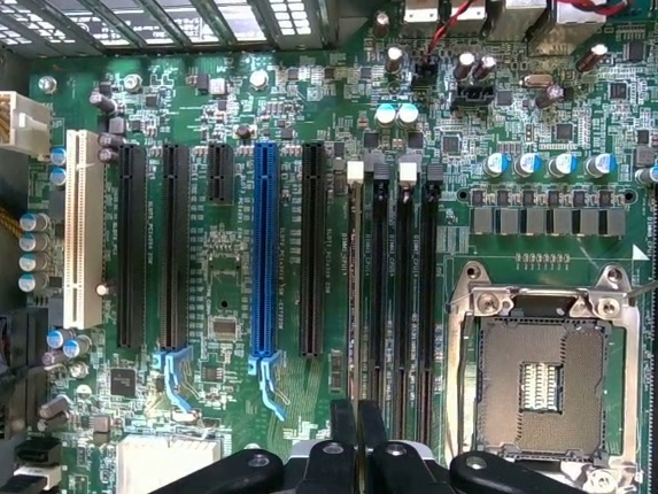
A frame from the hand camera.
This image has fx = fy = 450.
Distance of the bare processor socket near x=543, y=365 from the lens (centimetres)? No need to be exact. around 19 cm
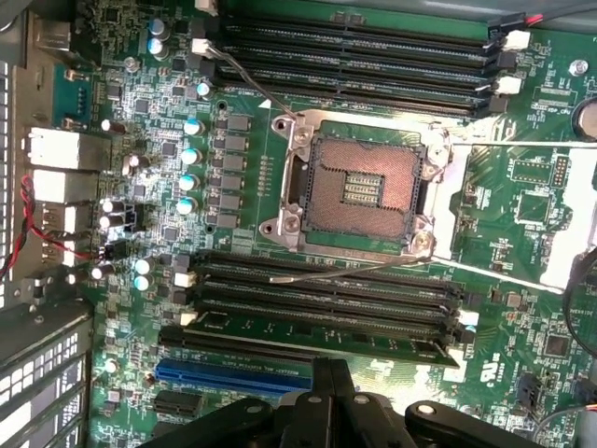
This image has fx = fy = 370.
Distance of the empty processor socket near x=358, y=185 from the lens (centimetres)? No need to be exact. around 20 cm
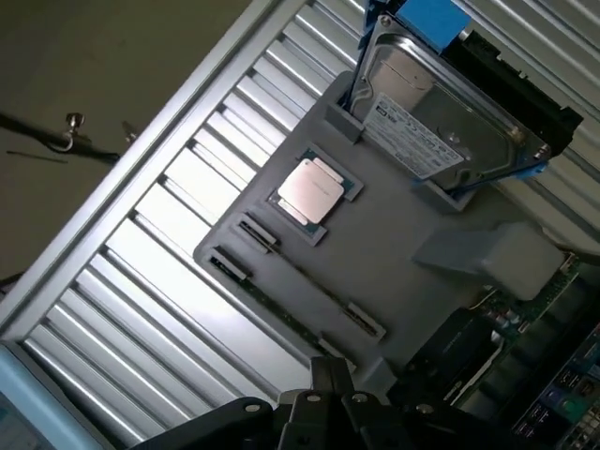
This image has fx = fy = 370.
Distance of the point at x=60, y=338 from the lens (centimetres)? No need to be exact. around 32 cm
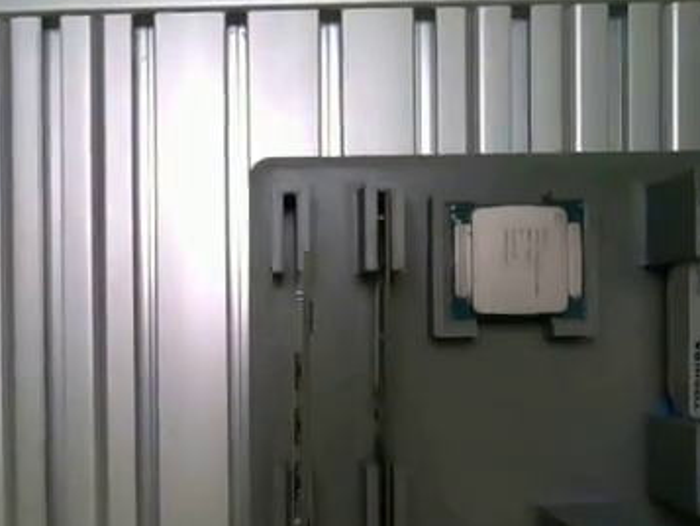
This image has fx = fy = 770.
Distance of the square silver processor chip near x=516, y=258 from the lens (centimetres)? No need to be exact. around 32 cm
